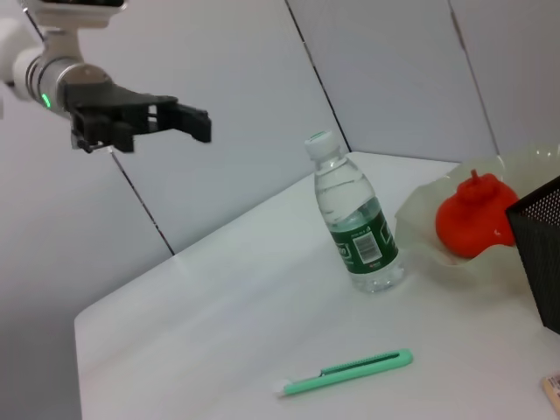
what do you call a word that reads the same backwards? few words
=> A palindrome
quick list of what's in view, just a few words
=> Water bottle, green cutter, red round object, pale bowl, black mesh container, robot gripper, white table
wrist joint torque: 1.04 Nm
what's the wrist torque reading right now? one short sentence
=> The wrist joint torque is 1.04 Nm.
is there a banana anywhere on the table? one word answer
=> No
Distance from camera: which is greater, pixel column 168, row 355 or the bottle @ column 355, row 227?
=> Of pixel column 168, row 355 and the bottle @ column 355, row 227, the more distant from the viewpoint is pixel column 168, row 355.
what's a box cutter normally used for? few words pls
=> Cutting open boxes and packaging
